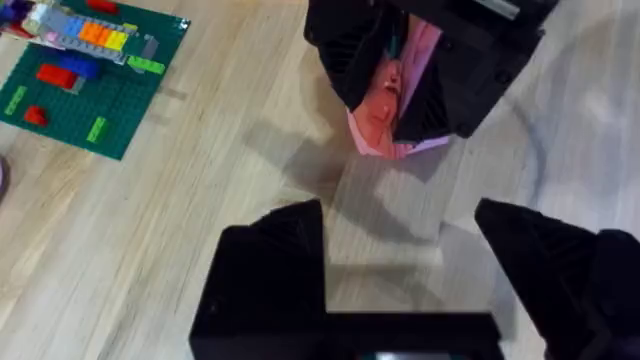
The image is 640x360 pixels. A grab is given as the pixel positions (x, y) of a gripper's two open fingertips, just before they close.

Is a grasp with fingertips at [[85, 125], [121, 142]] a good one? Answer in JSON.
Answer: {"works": true}

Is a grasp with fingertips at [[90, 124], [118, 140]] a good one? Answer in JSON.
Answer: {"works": true}

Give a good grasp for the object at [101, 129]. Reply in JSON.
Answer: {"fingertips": [[90, 128], [116, 139]]}

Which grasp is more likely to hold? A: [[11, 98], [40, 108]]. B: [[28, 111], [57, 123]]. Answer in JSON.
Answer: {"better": "B", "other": "finger_hits_object"}

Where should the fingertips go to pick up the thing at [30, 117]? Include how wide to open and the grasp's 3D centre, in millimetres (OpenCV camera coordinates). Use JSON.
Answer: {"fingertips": [[30, 134], [55, 101]], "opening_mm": 40, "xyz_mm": [-268, -64, 356]}

